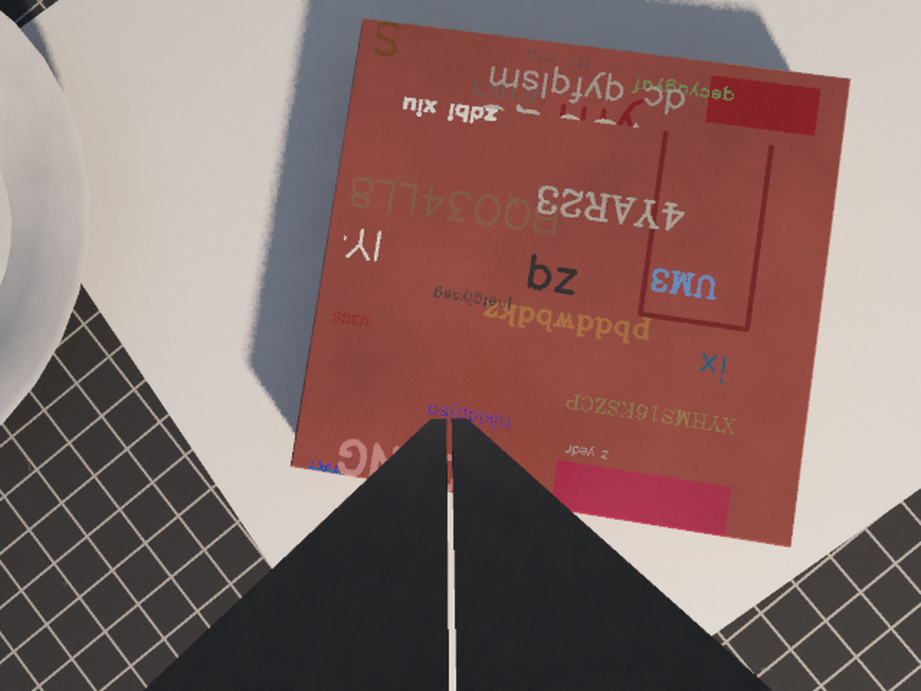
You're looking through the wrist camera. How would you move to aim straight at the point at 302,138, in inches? 2.1in left, 1.4in up
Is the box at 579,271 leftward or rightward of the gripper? right
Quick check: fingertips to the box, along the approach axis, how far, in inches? about 3.5in
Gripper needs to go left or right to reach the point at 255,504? left
